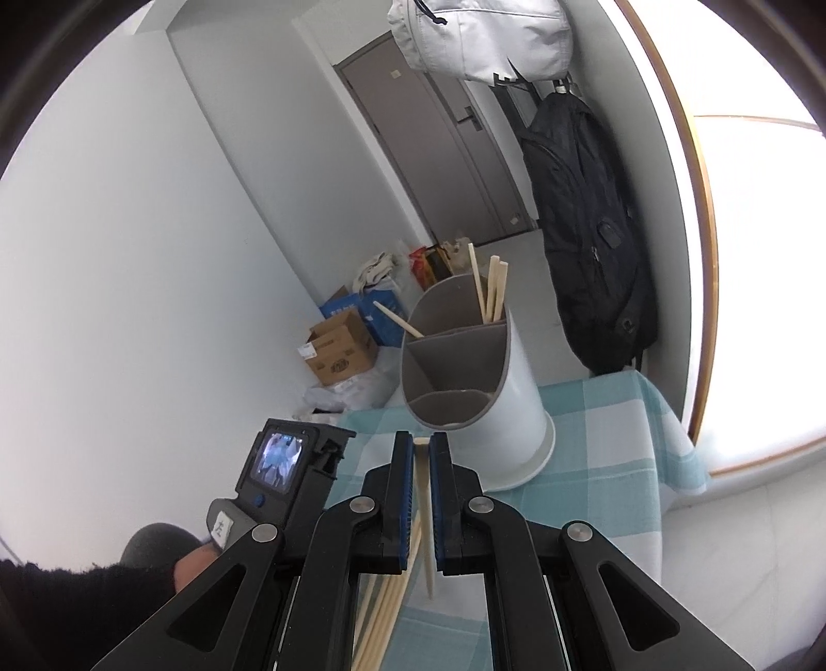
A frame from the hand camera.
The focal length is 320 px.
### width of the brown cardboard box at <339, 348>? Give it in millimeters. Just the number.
294

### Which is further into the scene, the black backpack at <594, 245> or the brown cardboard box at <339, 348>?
brown cardboard box

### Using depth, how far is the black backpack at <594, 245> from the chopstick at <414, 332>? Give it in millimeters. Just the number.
278

